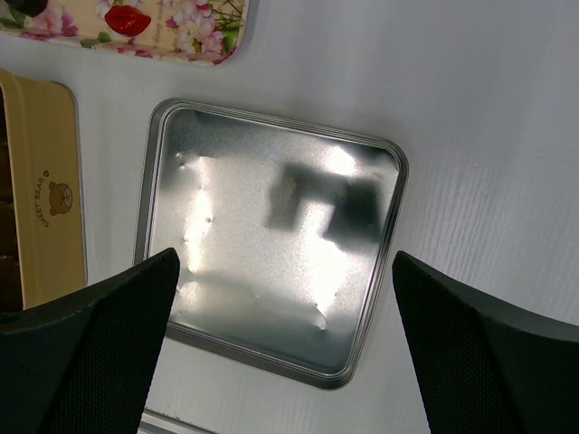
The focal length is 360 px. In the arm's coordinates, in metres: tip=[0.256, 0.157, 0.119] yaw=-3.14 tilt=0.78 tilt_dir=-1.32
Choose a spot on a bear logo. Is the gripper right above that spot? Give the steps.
Bear logo: pixel (61, 194)
Spot straight below the gripper: (322, 223)
Gap right in the picture ≈ -0.200 m
Gap up in the picture ≈ 0.017 m
Picture right, in the arm's axes = (cos(yaw), sin(yaw)) = (cos(-3.14), sin(-3.14)) = (-1.000, -0.002)
Picture up, in the arm's axes = (-sin(yaw), cos(yaw)) = (0.002, -1.000)
Move = gap right · picture right + gap up · picture up = -0.200 · (-1.000, -0.002) + 0.017 · (0.002, -1.000) = (0.200, -0.017) m
Goal = tip + move = (0.256, 0.157) + (0.200, -0.017) = (0.456, 0.140) m
Distance to move = √(0.200² + (-0.017)²) = 0.201 m
Lined up (within 0.02 m)? 0.201 ≥ 0.02, so no
